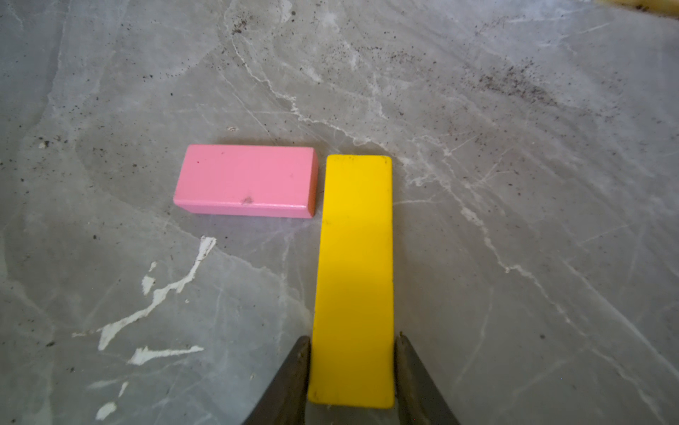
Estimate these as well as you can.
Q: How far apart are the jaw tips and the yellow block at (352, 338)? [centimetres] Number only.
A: 1.2
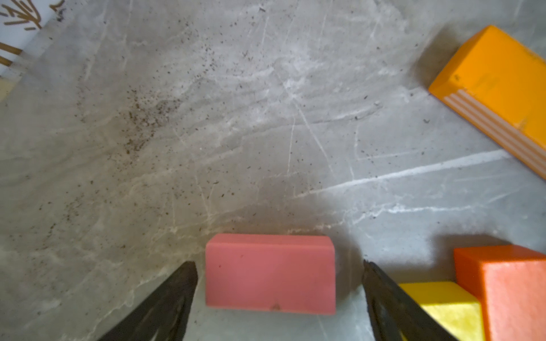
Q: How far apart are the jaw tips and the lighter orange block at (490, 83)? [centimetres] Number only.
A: 12.5
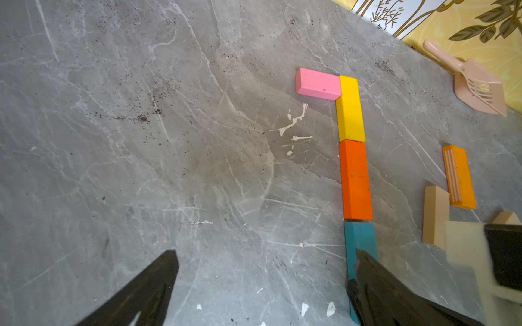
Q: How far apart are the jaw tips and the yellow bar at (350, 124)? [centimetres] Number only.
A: 20.5
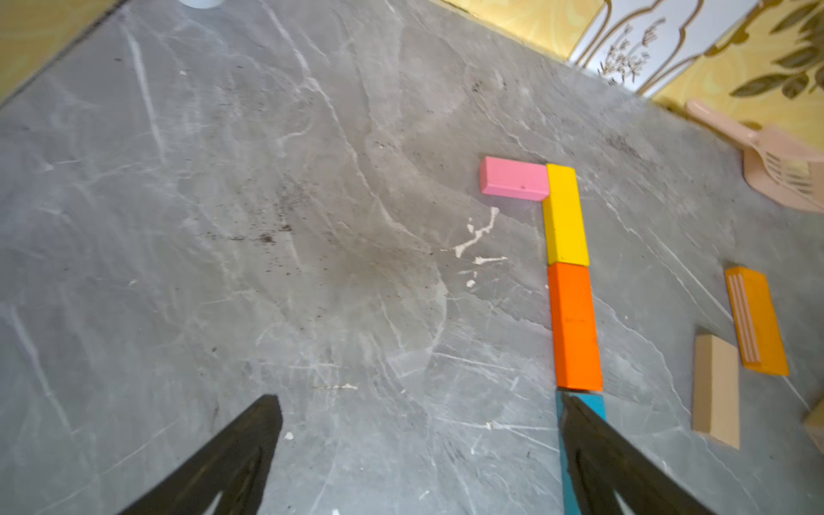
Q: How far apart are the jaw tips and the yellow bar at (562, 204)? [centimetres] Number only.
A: 22.8
